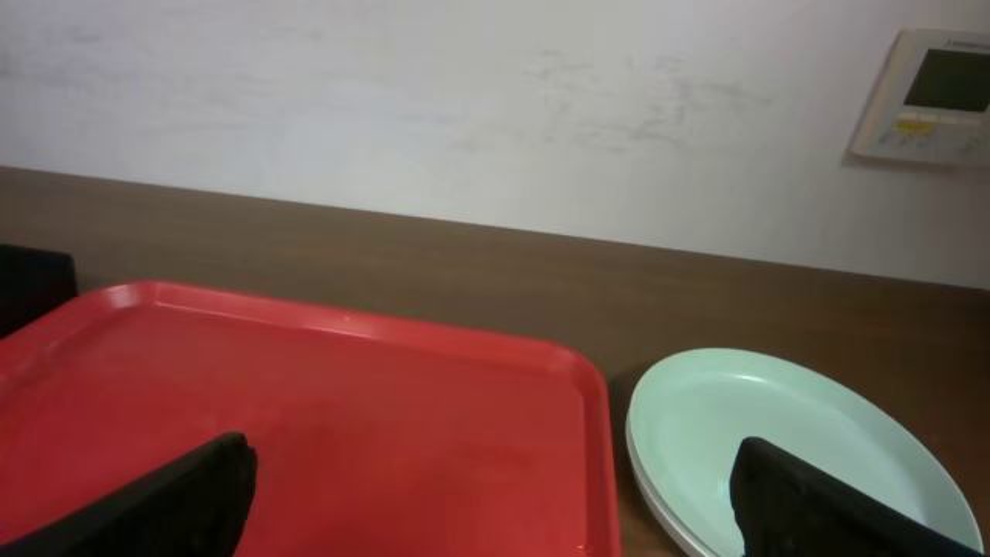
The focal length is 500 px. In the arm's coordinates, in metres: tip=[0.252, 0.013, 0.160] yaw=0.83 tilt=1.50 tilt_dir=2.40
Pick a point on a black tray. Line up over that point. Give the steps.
Black tray: pixel (31, 282)
Where the gripper would land: below the image
Error right in the image ≈ -0.332 m
Error up in the image ≈ 0.251 m
Image right, in the arm's axes = (cos(yaw), sin(yaw)) = (cos(0.83), sin(0.83)) = (0.675, 0.738)
Image up, in the arm's axes = (-sin(yaw), cos(yaw)) = (-0.738, 0.675)
Move = error right × image right + error up × image up = -0.332 × (0.675, 0.738) + 0.251 × (-0.738, 0.675) = (-0.409, -0.076) m
New position = tip + move = (0.252, 0.013) + (-0.409, -0.076) = (-0.157, -0.063) m
Length of the move = √((-0.409)² + (-0.076)²) = 0.416 m
Lined up to begin with (within 0.02 m)? 0.416 ≥ 0.02, so no
